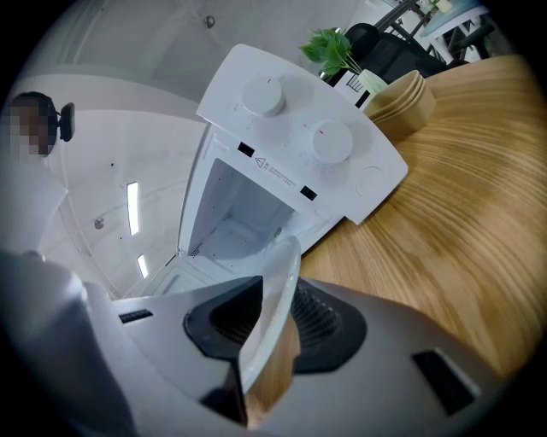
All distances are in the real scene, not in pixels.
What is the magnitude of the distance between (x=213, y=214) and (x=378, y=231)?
1.279 feet

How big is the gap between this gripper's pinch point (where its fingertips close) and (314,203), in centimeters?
11.2

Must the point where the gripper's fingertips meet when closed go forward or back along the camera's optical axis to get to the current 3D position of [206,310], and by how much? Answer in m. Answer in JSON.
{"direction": "back", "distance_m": 0.055}

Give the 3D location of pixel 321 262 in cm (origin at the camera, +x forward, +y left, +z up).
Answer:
(19.5, -7.1, -7.6)

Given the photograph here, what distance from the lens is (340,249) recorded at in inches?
6.81

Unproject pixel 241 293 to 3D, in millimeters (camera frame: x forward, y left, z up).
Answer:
(76, 24, -52)

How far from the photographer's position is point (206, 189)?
196mm

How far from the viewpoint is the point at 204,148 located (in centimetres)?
15.7

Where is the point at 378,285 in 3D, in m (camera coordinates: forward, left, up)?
(0.098, -0.098, -0.069)

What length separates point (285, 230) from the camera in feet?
1.068

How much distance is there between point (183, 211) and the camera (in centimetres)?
21.6

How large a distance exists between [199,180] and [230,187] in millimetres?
203

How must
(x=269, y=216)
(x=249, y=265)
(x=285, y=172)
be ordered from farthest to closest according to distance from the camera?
(x=269, y=216)
(x=249, y=265)
(x=285, y=172)

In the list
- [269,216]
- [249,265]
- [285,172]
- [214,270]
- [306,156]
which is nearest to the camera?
[306,156]

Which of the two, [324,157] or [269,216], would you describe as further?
[269,216]

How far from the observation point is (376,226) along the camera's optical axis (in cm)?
13.4

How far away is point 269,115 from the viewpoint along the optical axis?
10.0cm

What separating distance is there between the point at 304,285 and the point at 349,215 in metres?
0.096

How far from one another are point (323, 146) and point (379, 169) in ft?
0.225

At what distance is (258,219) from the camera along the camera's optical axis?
48.5 centimetres

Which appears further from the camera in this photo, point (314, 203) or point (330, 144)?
point (314, 203)

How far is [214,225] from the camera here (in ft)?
1.308

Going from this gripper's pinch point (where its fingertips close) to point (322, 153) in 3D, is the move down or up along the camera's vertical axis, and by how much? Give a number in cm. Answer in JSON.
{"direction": "up", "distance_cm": 10.5}

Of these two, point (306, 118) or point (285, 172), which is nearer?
point (306, 118)

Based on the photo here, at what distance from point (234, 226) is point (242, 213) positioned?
57mm

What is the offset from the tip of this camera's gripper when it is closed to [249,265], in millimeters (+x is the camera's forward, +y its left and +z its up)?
(277, 80, -106)

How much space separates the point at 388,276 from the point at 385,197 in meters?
0.085
